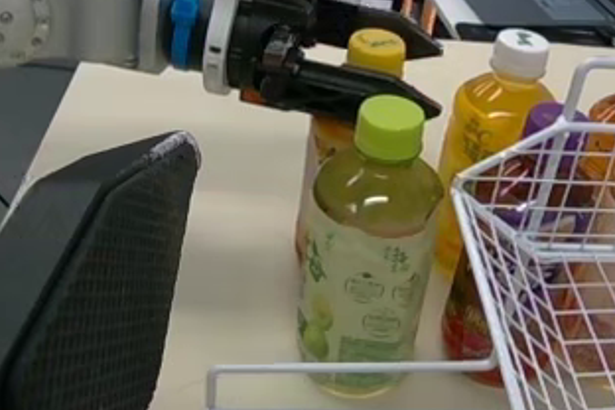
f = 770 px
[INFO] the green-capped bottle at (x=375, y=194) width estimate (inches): 2.3
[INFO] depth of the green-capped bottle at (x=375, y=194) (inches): 13.8
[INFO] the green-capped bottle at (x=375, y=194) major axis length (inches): 5.3
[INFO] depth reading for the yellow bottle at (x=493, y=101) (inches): 17.0
